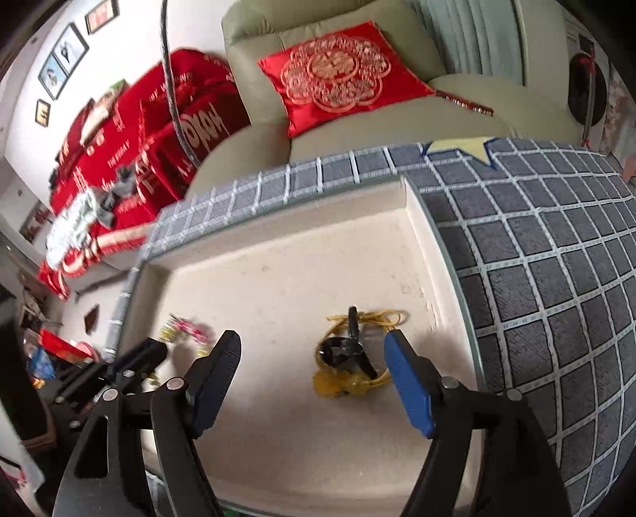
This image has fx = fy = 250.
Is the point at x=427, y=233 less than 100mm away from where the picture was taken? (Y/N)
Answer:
N
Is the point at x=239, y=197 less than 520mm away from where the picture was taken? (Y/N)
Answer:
Y
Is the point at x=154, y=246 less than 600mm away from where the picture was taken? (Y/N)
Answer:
Y
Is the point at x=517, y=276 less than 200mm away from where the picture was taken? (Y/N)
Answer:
Y
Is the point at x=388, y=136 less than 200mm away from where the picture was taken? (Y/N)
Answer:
N
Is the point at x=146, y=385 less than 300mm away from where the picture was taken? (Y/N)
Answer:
Y
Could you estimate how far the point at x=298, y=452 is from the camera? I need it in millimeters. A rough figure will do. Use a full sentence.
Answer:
From where the picture was taken, the point at x=298, y=452 is about 119mm away.
